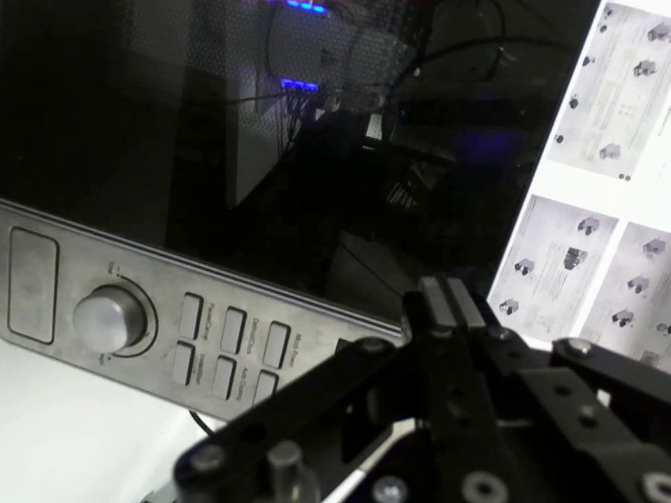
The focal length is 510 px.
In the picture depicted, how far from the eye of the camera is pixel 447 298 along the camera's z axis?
15.1 cm

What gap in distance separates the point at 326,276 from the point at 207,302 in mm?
60

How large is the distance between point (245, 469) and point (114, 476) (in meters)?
0.533

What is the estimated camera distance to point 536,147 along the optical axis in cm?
18.2

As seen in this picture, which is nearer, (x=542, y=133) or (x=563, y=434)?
(x=563, y=434)

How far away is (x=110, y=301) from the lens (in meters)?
0.244

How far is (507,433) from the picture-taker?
9.2 cm

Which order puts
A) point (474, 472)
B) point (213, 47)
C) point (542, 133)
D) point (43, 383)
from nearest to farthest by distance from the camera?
point (474, 472), point (542, 133), point (213, 47), point (43, 383)

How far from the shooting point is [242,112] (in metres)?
0.211

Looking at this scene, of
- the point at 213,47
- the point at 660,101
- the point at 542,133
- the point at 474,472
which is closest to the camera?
the point at 474,472

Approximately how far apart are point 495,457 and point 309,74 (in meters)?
0.160

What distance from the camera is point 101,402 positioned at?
0.464m

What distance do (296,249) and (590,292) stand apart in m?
0.478

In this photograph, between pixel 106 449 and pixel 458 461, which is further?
pixel 106 449

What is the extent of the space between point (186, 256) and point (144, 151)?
0.049 metres

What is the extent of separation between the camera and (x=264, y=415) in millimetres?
97

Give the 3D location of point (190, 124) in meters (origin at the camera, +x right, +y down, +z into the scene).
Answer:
(-0.061, -0.054, 0.219)

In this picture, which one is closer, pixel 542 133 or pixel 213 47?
pixel 542 133

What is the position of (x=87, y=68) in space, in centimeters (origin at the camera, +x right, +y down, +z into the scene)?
(-10.6, -7.8, 22.4)

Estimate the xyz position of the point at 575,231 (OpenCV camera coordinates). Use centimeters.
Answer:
(26.8, -2.2, 56.1)

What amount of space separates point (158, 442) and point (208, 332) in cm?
44.6

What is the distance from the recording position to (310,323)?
0.228 meters

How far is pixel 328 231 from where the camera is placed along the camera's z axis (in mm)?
214
